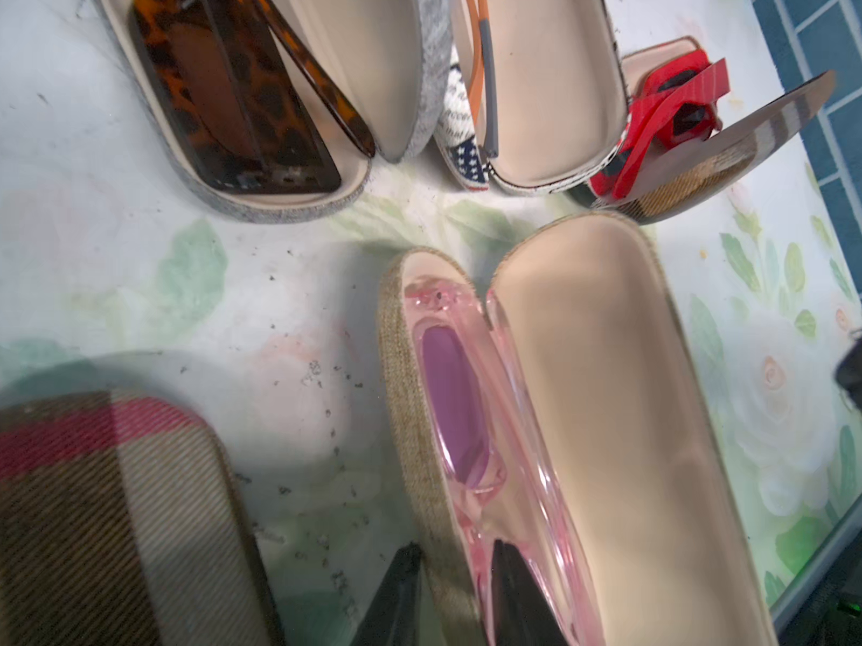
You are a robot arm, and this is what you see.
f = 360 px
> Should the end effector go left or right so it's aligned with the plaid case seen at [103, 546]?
left
